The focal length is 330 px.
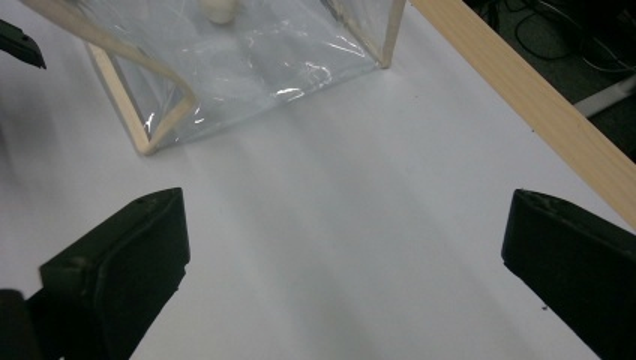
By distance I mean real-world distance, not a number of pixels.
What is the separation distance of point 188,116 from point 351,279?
19.3 cm

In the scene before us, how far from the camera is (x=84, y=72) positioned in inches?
11.41

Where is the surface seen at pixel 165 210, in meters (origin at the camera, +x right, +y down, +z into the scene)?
(-0.035, 0.007, 0.075)

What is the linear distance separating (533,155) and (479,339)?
7.09 inches

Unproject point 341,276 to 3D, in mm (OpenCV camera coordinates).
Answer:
(17, 71, 237)

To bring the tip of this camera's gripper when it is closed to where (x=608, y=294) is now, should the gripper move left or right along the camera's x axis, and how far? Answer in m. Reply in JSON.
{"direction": "right", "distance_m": 0.048}

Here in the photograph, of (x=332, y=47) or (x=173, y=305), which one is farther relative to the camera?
(x=332, y=47)

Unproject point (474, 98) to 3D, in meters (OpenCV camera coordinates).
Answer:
(0.160, -0.083, 0.329)

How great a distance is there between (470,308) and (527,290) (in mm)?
51

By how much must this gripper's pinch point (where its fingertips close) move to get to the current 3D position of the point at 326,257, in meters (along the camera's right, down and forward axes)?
(-0.002, 0.051, 0.130)

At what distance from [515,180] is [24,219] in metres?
0.391

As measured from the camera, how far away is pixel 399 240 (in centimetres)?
25.5

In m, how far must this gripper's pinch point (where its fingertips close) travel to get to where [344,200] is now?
0.152

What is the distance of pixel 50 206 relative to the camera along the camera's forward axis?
236 mm

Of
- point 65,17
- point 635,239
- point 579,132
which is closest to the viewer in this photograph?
point 635,239

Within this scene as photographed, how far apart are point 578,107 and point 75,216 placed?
1515 mm

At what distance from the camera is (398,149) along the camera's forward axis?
0.292 metres

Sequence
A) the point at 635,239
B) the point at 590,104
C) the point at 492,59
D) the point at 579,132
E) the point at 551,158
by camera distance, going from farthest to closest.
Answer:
the point at 590,104, the point at 492,59, the point at 579,132, the point at 551,158, the point at 635,239

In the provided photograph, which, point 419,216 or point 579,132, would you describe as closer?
point 419,216

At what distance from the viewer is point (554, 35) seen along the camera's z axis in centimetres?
139.0

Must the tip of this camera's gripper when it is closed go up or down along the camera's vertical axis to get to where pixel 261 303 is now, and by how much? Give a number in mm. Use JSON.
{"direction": "down", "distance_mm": 79}

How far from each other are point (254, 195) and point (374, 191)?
98 millimetres

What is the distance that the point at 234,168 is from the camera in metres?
0.265

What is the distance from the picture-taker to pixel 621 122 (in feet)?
3.980

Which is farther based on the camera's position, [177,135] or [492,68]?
[492,68]

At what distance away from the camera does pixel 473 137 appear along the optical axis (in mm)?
307

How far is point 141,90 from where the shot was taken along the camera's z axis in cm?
28.7
